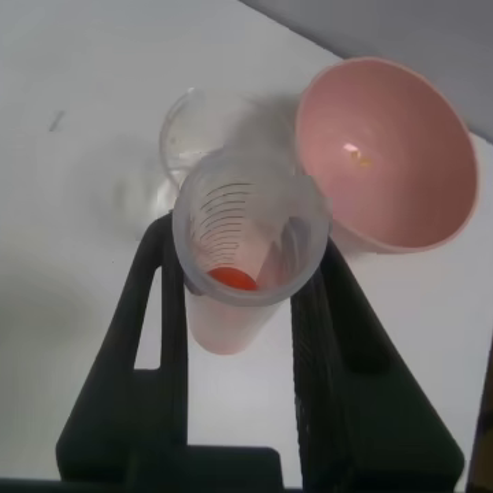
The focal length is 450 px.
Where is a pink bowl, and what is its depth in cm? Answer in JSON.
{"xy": [385, 144], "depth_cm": 37.2}
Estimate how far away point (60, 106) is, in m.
0.34
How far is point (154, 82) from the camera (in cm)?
36.1
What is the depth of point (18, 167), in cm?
31.7
